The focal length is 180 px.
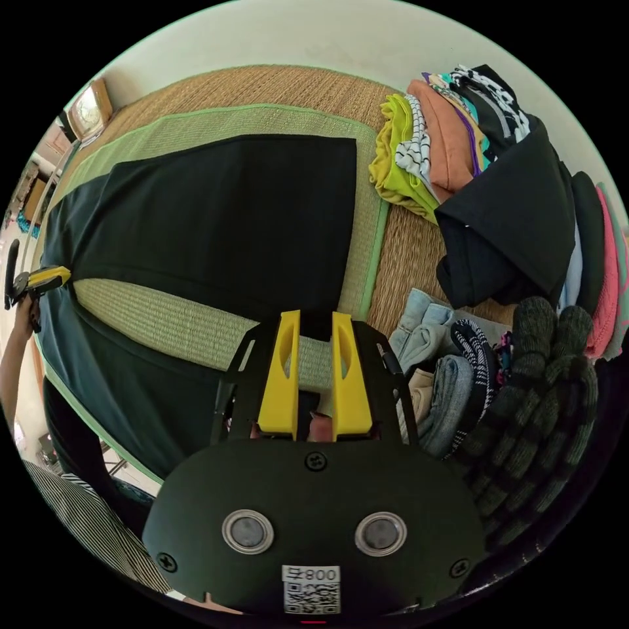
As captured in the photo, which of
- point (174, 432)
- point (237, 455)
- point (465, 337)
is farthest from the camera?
point (174, 432)

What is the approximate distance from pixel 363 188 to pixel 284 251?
0.120 metres

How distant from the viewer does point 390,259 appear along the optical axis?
7.30 inches

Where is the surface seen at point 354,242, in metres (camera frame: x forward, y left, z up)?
(0.178, -0.038, 0.079)

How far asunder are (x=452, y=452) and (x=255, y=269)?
0.210 meters

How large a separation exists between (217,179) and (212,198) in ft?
0.089

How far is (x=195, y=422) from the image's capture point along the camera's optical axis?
16.5 cm

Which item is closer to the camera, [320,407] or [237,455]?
[237,455]

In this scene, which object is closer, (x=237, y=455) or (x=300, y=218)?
(x=237, y=455)

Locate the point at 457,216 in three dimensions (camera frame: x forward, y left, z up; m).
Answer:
(0.080, -0.084, 0.061)

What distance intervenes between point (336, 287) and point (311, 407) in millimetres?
129

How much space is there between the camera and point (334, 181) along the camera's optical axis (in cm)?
17.2

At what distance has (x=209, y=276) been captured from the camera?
0.164 m

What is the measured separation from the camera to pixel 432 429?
9.3cm

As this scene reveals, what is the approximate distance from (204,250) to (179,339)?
9.8cm

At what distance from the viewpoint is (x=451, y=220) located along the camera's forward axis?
0.303ft

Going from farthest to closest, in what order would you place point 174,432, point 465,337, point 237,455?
point 174,432
point 465,337
point 237,455

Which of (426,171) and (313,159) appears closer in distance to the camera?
(426,171)

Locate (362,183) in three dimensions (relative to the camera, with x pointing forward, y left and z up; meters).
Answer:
(0.176, -0.053, 0.159)

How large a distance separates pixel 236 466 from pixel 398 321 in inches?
7.37

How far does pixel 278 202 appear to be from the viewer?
0.168 m

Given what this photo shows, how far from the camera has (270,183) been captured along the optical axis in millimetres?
166

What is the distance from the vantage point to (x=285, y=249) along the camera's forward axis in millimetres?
171
